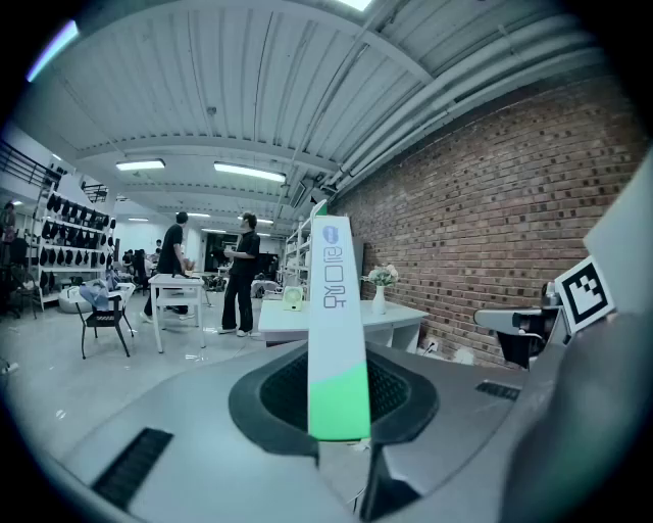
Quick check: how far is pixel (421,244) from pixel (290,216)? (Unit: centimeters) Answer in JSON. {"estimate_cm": 404.0}
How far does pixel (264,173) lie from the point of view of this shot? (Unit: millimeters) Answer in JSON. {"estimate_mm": 2160}
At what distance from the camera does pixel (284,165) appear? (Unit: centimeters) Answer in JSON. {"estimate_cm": 252.3}
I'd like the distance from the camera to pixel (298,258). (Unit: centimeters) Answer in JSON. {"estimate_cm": 302.0}
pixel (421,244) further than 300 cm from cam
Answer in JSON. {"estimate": false}
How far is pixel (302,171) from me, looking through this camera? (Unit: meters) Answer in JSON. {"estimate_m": 2.706}
